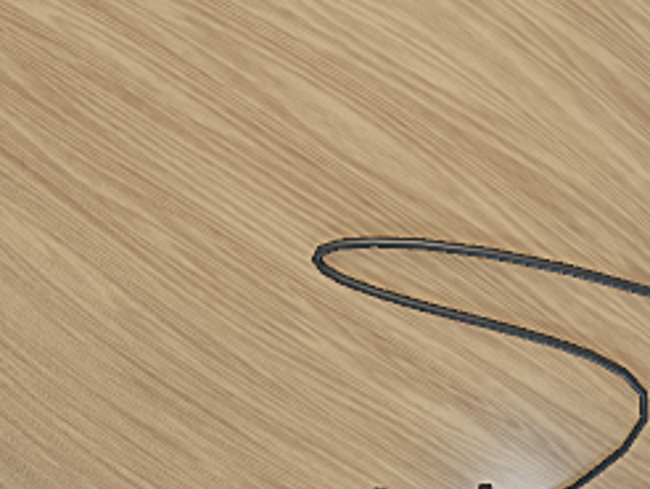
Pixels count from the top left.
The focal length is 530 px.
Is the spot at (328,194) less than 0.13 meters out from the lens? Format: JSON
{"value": false}
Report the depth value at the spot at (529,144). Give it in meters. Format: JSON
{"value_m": 0.209}
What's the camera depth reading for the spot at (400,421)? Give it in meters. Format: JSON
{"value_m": 0.277}
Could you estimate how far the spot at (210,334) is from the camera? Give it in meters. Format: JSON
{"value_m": 0.287}
